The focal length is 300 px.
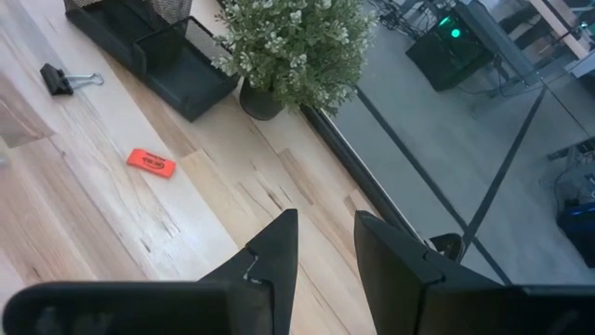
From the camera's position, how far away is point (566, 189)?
9.336 ft

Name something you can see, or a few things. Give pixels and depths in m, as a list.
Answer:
- red eraser (151,162): 0.353 m

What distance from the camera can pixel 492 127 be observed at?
2840mm

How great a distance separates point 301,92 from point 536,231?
2.90 meters

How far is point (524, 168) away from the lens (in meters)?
2.79

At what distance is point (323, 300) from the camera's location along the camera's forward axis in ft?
1.28

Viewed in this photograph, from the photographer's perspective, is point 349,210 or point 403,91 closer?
point 349,210

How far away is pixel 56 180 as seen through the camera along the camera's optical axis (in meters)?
0.31

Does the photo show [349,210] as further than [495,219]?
No

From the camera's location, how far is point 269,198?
16.34 inches

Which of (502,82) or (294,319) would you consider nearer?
(294,319)

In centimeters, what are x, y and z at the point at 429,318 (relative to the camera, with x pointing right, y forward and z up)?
(2.5, 5.8, -2.9)

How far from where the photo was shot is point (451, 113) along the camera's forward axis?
8.477 feet

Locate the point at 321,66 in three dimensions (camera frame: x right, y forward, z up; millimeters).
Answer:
(24, 326, 111)

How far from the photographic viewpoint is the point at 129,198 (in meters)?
0.33

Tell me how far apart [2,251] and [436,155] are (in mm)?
2321

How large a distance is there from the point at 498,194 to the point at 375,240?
2794 millimetres

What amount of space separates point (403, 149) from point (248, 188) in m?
1.84
